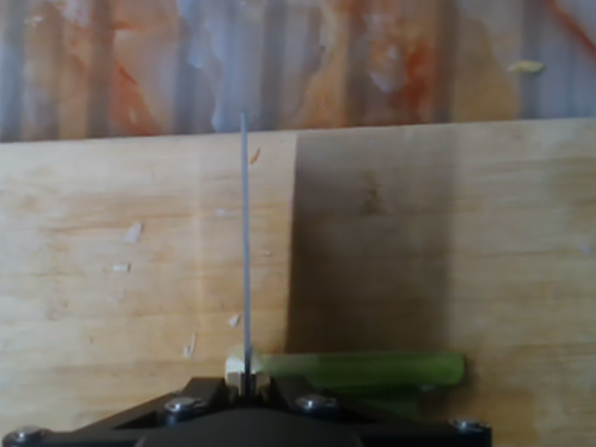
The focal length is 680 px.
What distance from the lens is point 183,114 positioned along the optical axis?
0.314 metres

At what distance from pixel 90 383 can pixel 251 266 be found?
0.086 m

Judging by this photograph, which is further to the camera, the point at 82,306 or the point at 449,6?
the point at 449,6

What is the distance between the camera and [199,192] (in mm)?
297

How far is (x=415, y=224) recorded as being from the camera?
30.5 centimetres

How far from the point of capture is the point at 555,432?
0.309 metres

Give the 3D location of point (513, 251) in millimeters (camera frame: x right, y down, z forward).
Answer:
(94, 12, 307)

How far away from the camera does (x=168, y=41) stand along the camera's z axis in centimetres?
31.3

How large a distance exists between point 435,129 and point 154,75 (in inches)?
5.12

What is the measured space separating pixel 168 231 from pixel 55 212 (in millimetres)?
49

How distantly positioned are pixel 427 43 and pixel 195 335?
170 millimetres

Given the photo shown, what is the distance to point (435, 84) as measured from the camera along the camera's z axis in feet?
1.052

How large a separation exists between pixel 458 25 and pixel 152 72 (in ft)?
0.471

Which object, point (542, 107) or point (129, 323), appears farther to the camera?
point (542, 107)

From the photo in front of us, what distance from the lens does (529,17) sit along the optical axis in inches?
12.71

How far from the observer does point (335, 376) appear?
290 millimetres

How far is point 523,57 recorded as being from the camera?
0.323 metres

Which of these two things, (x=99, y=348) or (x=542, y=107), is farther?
(x=542, y=107)

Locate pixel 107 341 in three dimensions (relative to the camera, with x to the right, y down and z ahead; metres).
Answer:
(-0.083, 0.051, 0.297)

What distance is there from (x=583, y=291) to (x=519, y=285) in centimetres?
2.8

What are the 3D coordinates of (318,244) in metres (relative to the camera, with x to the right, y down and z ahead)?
(0.009, 0.009, 0.302)
